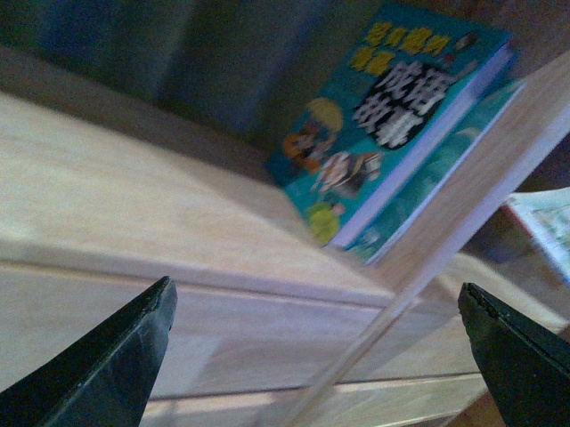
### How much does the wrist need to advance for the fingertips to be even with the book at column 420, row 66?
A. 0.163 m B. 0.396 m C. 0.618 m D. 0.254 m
D. 0.254 m

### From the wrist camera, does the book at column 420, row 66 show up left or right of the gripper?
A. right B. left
A. right

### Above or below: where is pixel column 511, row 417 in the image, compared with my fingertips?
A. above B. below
B. below

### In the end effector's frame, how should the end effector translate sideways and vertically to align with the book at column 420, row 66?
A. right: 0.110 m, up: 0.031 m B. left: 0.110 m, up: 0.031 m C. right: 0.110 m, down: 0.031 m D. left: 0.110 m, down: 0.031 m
A. right: 0.110 m, up: 0.031 m

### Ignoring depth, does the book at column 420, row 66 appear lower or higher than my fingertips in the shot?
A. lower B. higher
B. higher

